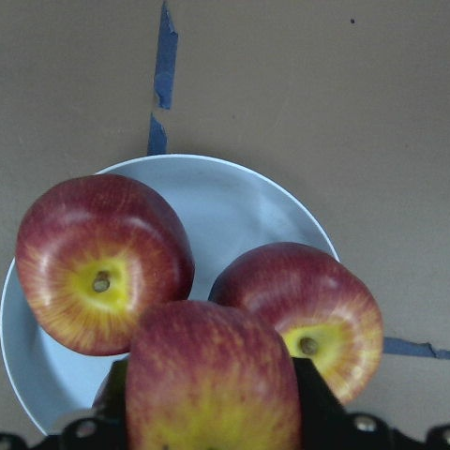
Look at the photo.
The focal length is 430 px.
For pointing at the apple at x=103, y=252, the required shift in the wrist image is up.
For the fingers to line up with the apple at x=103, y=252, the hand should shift four centimetres left.
